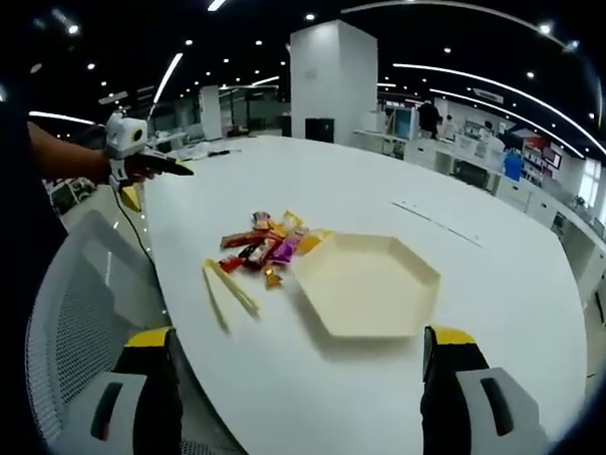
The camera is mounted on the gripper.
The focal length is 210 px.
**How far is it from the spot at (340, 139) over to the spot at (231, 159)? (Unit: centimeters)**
218.8cm

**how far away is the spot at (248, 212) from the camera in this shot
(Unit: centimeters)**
50.4cm

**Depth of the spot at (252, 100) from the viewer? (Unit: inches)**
198.8in

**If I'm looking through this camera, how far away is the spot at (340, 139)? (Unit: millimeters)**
2825mm

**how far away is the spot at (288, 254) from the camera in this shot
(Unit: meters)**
0.346m

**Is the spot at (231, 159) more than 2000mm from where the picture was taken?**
nope

